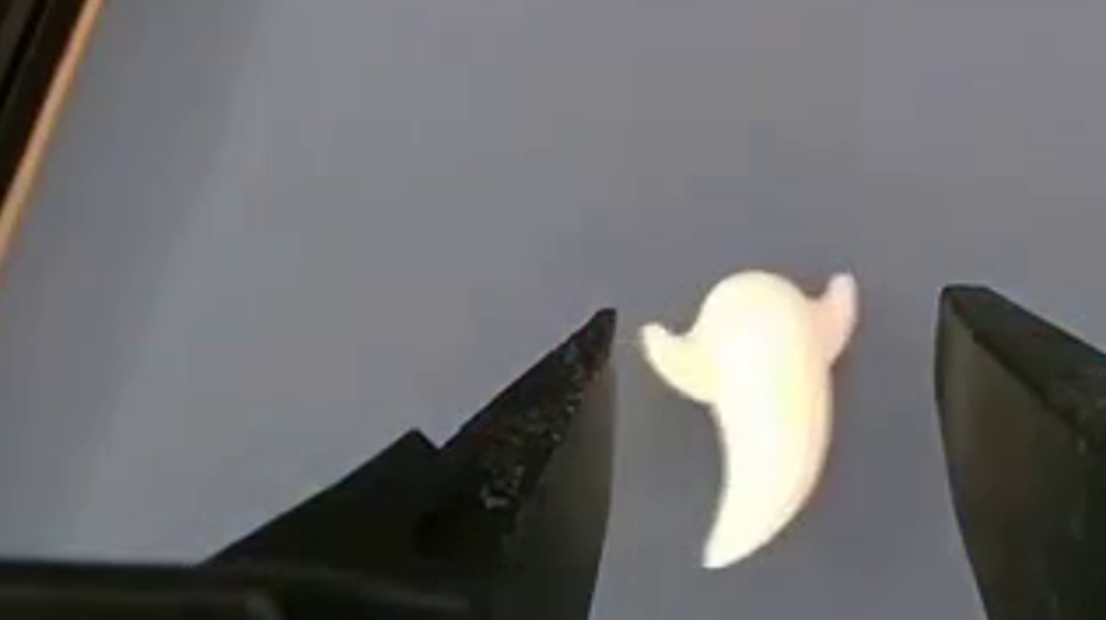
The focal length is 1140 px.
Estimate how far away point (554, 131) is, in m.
0.15
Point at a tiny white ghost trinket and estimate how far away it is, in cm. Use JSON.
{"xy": [750, 422], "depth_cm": 12.6}
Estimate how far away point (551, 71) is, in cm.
14.9
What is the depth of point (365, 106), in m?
0.15
